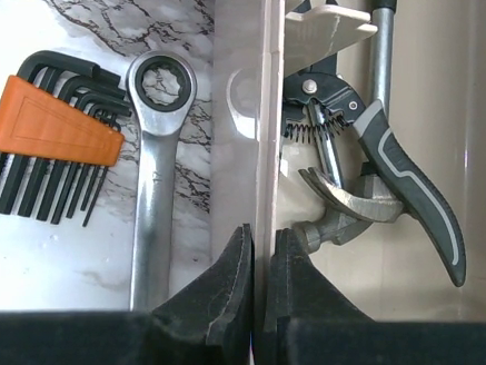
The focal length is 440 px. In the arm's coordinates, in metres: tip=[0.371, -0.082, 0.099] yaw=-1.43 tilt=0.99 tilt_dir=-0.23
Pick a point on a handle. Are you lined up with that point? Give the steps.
Handle: at (403, 177)
Where the gripper would land, going straight down: (206, 227)
Error right in the picture ~ 0.092 m
Error up in the picture ~ 0.024 m
Picture right, in the arm's axes = (cos(yaw), sin(yaw)) = (cos(-1.43), sin(-1.43)) = (0.140, -0.990)
Picture up, in the arm's axes = (-sin(yaw), cos(yaw)) = (0.990, 0.140)
Move = error right * picture right + error up * picture up = 0.092 * (0.140, -0.990) + 0.024 * (0.990, 0.140) = (0.037, -0.088) m
New position = tip + move = (0.371, -0.082) + (0.037, -0.088) = (0.408, -0.170) m
Length of the move = sqrt(0.037**2 + (-0.088)**2) = 0.095 m
Lined up (within 0.02 m)? 0.095 >= 0.02, so no
